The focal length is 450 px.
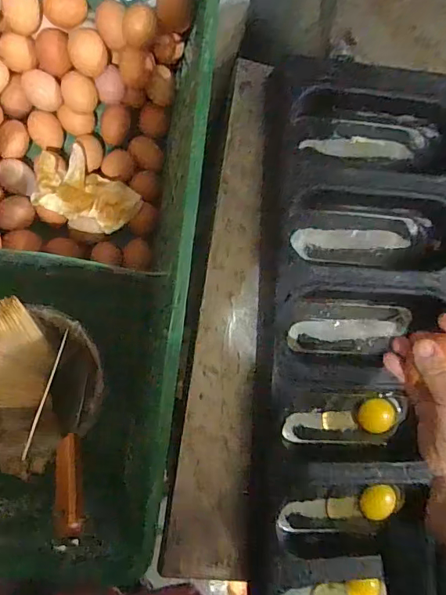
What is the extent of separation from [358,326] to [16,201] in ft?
1.405

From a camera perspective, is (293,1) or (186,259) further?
(293,1)

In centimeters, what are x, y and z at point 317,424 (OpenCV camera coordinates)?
(9.7, 13.6, 48.4)

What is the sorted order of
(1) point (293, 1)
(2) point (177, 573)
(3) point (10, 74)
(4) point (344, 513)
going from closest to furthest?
(2) point (177, 573), (4) point (344, 513), (3) point (10, 74), (1) point (293, 1)

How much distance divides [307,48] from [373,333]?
368mm

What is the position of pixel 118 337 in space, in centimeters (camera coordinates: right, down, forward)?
(-14.9, 5.8, 62.3)

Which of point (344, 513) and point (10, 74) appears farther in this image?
point (10, 74)

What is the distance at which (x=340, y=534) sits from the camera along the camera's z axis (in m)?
0.483

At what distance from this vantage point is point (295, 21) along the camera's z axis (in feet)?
2.242

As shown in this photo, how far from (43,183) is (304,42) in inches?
14.69

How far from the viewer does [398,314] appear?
528mm

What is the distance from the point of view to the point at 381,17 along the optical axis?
57.9cm

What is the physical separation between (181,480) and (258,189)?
313 millimetres

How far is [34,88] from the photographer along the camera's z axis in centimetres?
55.3

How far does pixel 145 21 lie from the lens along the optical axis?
0.523m

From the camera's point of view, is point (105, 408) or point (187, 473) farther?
point (105, 408)

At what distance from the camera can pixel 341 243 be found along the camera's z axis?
1.669ft

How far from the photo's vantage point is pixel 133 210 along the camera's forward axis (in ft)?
1.874

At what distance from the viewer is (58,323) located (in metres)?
0.490

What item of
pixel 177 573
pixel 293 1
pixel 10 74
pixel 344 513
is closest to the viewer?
pixel 177 573

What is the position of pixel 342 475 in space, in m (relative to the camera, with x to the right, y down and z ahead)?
(0.125, 0.192, 0.490)

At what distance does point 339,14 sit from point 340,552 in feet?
1.922

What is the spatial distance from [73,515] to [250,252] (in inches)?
12.61
